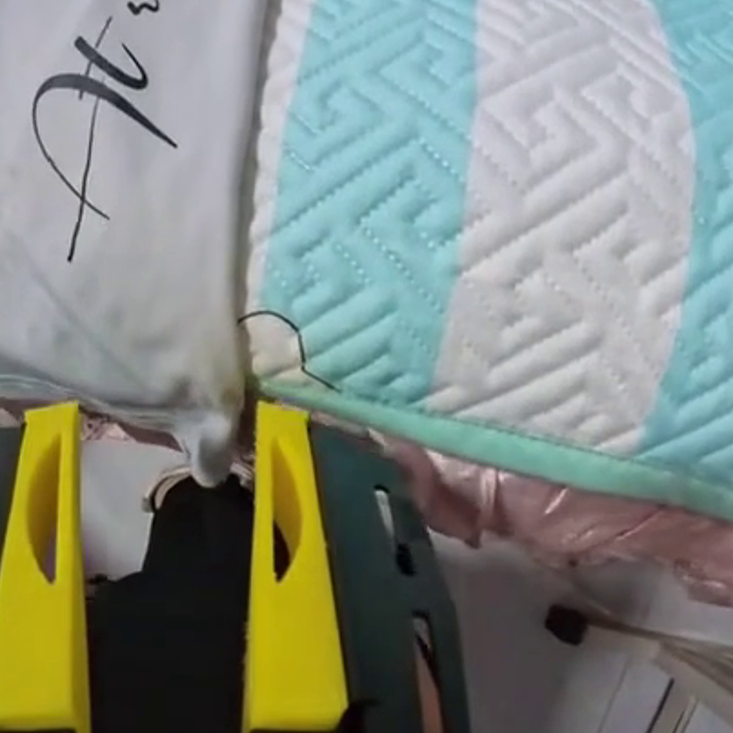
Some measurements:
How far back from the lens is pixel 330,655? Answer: 6.5 cm
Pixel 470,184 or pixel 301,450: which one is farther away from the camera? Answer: Pixel 470,184
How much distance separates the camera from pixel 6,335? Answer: 19.2 cm
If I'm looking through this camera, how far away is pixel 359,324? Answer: 18.2 cm
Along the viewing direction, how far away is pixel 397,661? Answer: 6.8 cm
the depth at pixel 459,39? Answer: 17.9 cm
